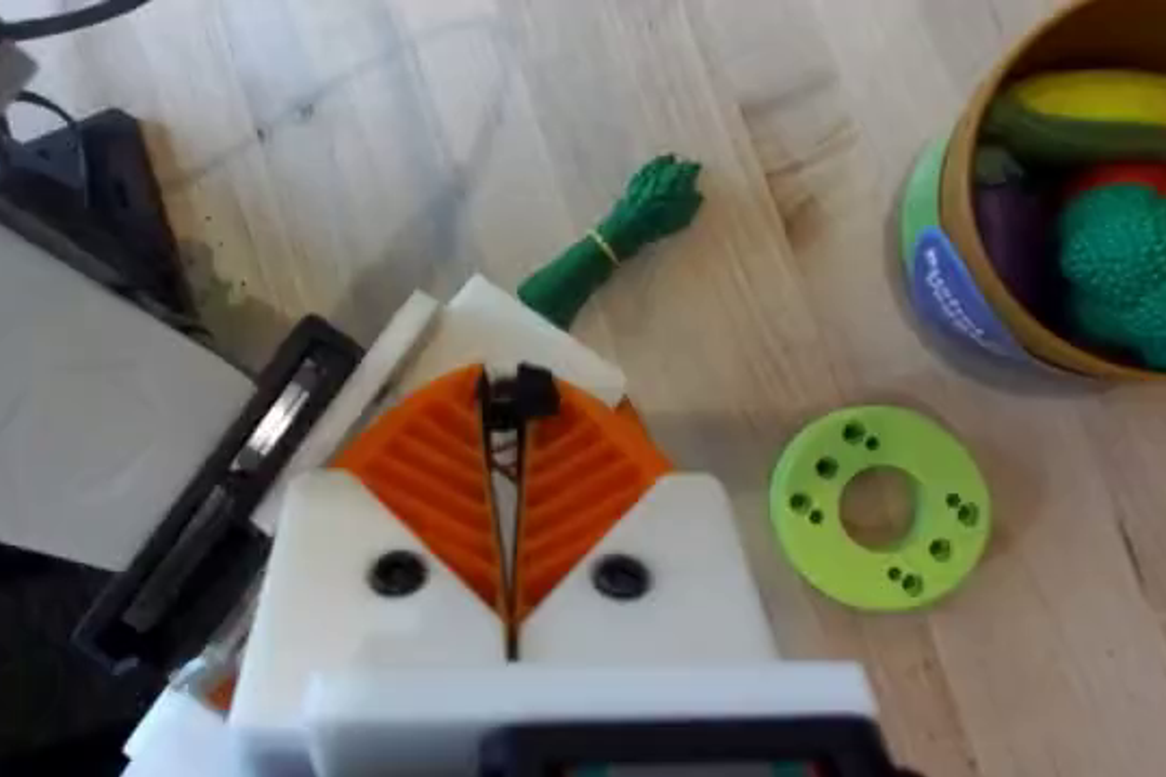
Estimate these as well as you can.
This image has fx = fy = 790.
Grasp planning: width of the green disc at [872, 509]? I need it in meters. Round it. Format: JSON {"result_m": 0.09}
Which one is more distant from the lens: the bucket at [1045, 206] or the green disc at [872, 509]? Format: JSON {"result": "green disc"}
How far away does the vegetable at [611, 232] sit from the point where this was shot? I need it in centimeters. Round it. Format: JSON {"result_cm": 36}
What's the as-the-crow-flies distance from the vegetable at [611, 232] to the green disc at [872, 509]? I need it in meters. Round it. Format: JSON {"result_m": 0.17}
